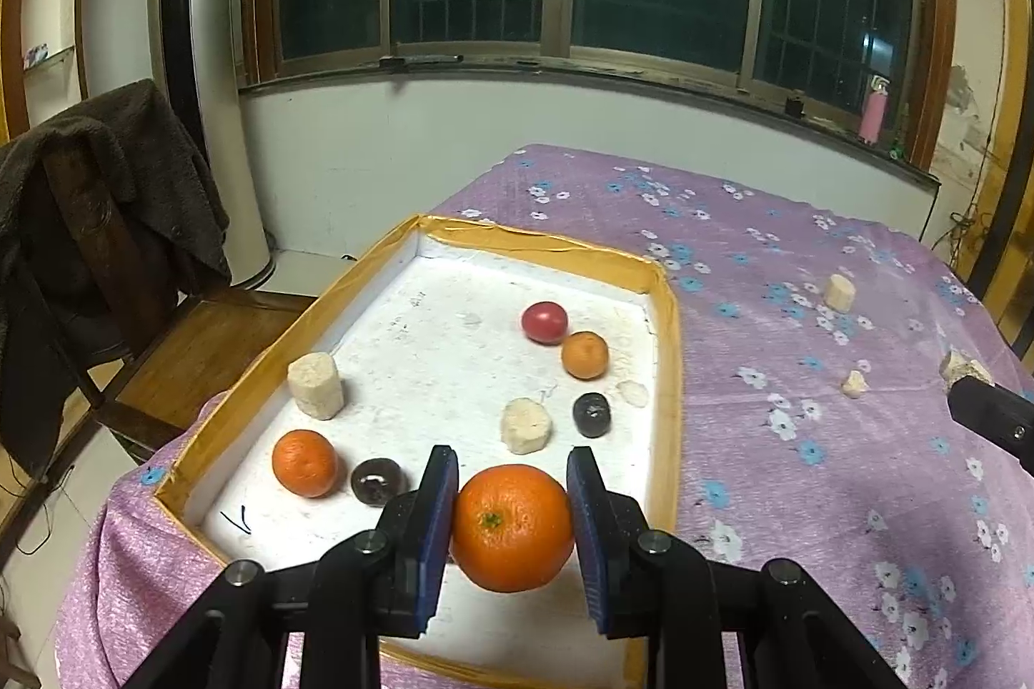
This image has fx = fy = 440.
Which would a tape measure from the camera show a bigger reading for, the smaller orange fruit at (304, 463) or the red round fruit at (544, 322)? -> the red round fruit
Suppose the image is rotated 180 degrees. Which of the smaller orange fruit at (304, 463) or the red round fruit at (544, 322) would end up nearer the top edge? -> the smaller orange fruit
To guide a person at the camera from the dark glossy round fruit at (376, 481) to the red round fruit at (544, 322), do I say go right or left? -> right
To find the upright cream cylinder at (315, 387) in the image after spotting the small orange ball-shaped fruit at (585, 354), should I look left or right? -> left
